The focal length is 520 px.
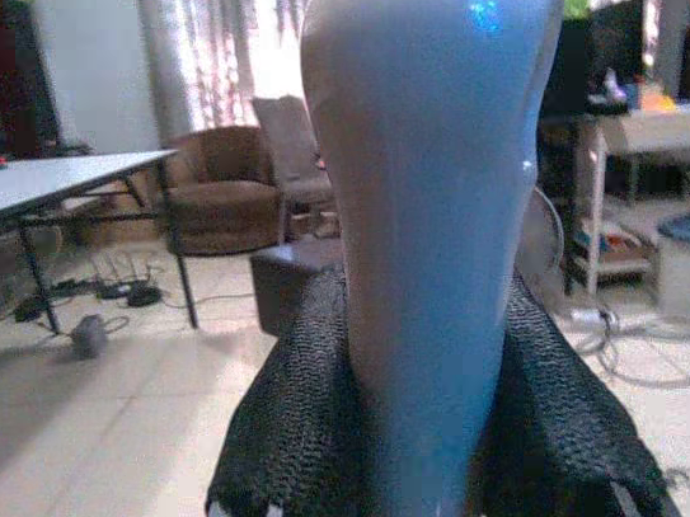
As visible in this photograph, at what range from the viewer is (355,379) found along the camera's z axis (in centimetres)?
6.6

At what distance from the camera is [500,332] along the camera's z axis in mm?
61

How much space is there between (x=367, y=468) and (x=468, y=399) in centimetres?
1.7

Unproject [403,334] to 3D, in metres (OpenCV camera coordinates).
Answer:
(0.007, 0.009, 0.058)

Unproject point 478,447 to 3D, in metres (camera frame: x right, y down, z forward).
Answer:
(0.017, 0.024, 0.067)

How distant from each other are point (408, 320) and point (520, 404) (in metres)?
0.020

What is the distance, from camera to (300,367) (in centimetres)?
6.5

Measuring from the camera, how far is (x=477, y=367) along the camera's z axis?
6.0 cm

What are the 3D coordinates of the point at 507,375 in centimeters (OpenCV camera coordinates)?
(2.2, 1.6, 6.8)

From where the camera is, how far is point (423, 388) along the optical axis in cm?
6.0

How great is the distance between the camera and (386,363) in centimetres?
6.0

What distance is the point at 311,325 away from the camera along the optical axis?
7.1 cm

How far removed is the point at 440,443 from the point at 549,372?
0.016 m

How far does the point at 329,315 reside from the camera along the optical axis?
0.072 meters

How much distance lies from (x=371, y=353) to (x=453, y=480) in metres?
0.021

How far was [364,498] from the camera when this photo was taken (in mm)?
69

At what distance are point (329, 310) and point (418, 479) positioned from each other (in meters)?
0.025

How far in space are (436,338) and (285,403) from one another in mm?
19
